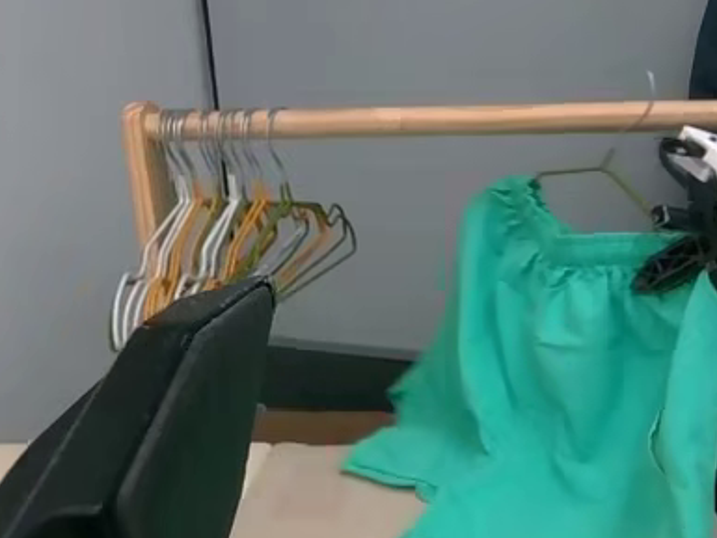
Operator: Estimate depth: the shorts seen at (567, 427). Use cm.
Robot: Approximately 57.0 centimetres.
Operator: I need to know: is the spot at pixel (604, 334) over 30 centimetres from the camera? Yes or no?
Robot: Yes.
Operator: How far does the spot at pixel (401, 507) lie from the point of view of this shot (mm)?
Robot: Approximately 595 millimetres.
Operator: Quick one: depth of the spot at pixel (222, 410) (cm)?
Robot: Approximately 8.4 centimetres.
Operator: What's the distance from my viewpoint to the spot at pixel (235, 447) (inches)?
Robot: Approximately 3.5 inches.
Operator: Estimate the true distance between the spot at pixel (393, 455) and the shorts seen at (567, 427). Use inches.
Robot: Approximately 6.2 inches.
